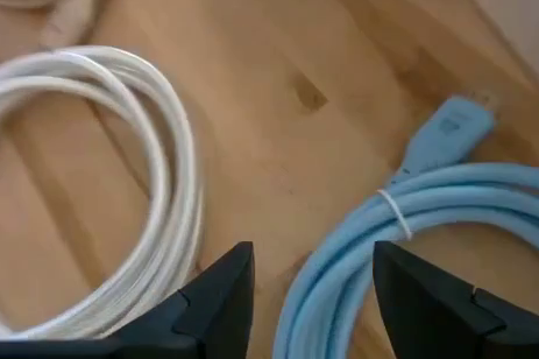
The approach depth from the fingertips to the blue coil at pixel (463, 241) is about 3.3 cm.
In this image, the blue coil at pixel (463, 241) sits on the gripper's right.
